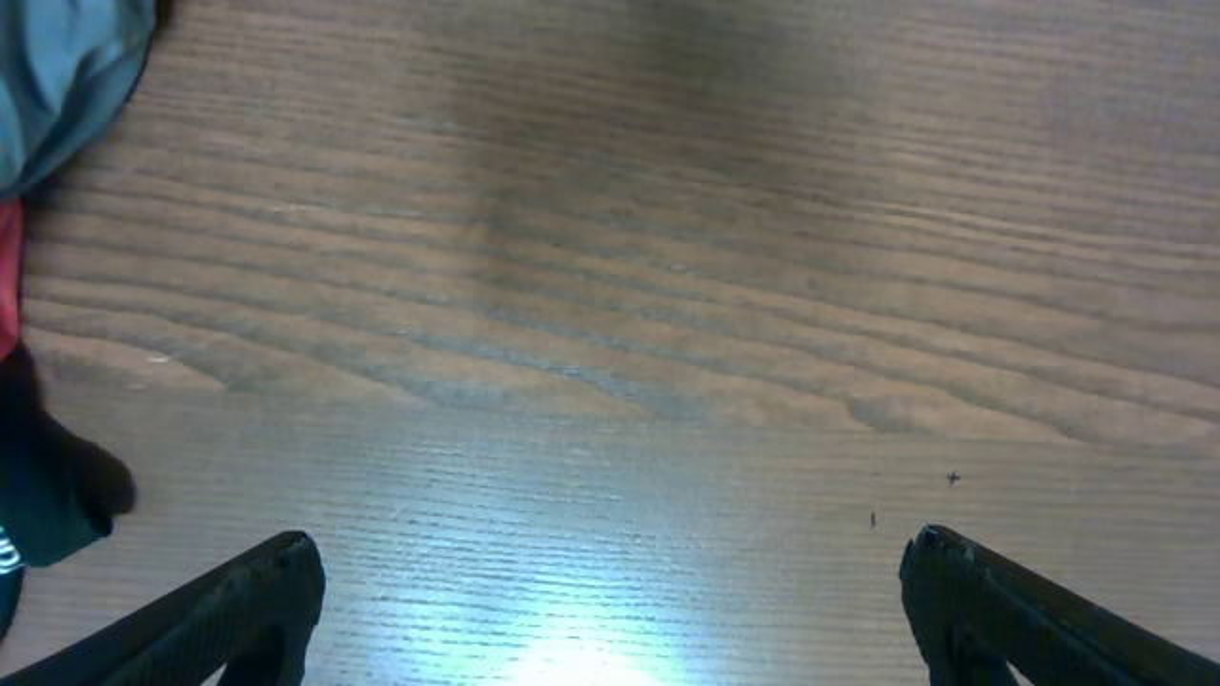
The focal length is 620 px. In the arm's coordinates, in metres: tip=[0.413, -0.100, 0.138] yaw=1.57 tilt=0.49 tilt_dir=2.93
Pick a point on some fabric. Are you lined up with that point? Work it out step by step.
Fabric: pixel (73, 44)
Spot straight below the gripper: (569, 437)
Offset right in the picture ≈ -0.157 m
Offset up in the picture ≈ 0.126 m
Picture right, in the arm's axes = (cos(yaw), sin(yaw)) = (cos(1.57), sin(1.57)) = (0.001, 1.000)
Picture up, in the arm's axes = (-sin(yaw), cos(yaw)) = (-1.000, 0.001)
Move = offset right * picture right + offset up * picture up = -0.157 * (0.001, 1.000) + 0.126 * (-1.000, 0.001) = (-0.126, -0.157) m
New position = tip + move = (0.413, -0.100) + (-0.126, -0.157) = (0.287, -0.257) m
Distance to move = sqrt((-0.126)^2 + (-0.157)^2) = 0.201 m
Lined up (within 0.02 m)? 0.201 >= 0.02, so no
